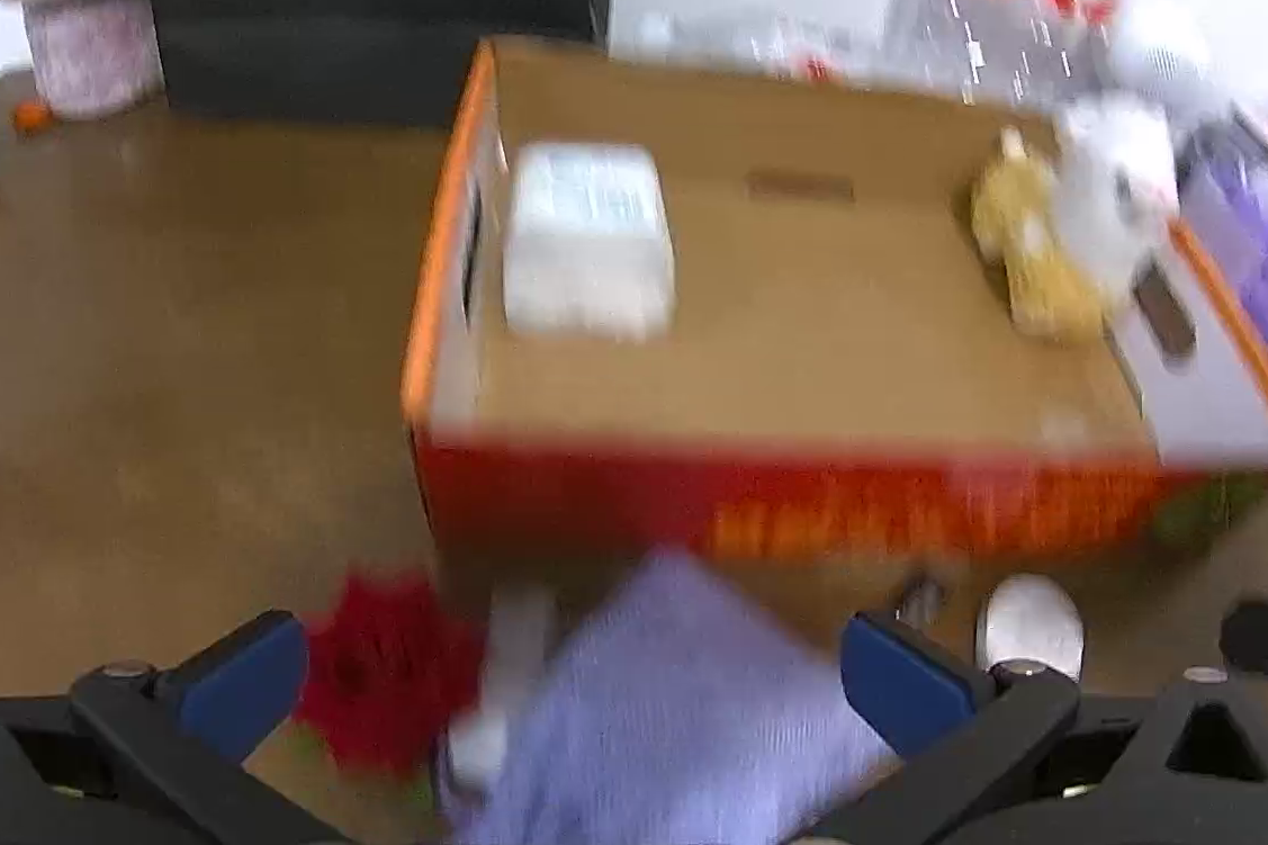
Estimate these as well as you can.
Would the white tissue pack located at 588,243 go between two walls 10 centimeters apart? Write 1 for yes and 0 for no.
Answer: 1
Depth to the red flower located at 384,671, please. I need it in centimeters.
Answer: Close to 21 centimeters.
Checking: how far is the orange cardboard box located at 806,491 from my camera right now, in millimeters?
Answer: That's 229 millimeters.
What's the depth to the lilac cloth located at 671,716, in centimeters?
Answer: Depth: 19 centimeters.
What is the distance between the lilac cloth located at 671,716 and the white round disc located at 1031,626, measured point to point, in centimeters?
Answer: My estimate is 14 centimeters.
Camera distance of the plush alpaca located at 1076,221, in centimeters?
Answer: Depth: 30 centimeters.
